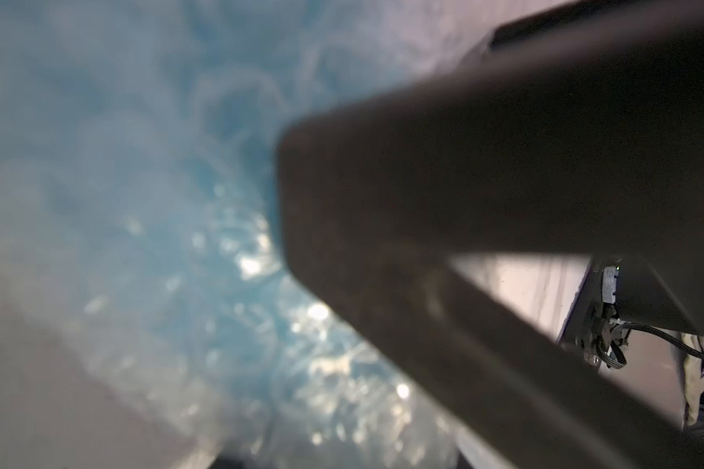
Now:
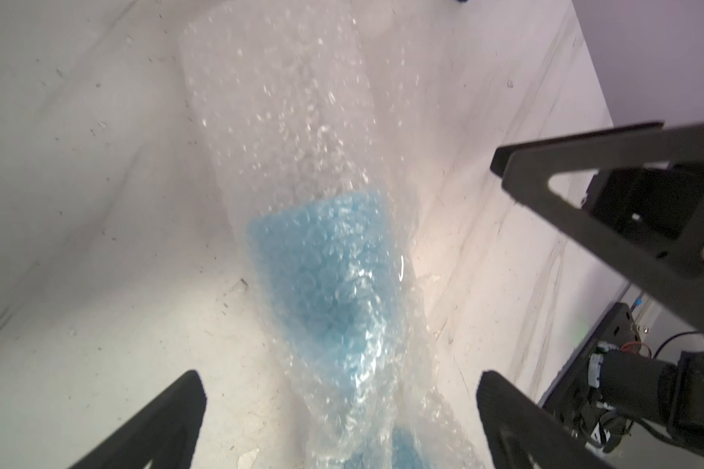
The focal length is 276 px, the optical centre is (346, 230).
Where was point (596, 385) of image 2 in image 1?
[611, 301]
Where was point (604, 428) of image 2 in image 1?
[615, 344]
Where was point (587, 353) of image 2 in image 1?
[599, 266]
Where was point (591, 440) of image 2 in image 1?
[607, 359]
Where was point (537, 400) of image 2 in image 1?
[557, 331]
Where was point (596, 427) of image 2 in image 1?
[610, 346]
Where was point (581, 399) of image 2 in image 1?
[597, 319]
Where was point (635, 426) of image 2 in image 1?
[634, 333]
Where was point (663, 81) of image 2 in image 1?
out of view
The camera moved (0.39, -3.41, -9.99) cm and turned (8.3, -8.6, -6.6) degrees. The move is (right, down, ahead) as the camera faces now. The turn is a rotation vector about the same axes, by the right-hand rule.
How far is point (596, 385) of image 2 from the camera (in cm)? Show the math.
Match in image 1: (611, 301)
Lens distortion: small, but non-square pixels can throw off triangulation
Depth by eye: about 32.4 cm
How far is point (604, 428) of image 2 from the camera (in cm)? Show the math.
Match in image 1: (615, 344)
Lens distortion: small, but non-square pixels can throw off triangulation
Depth by eye: about 33.9 cm
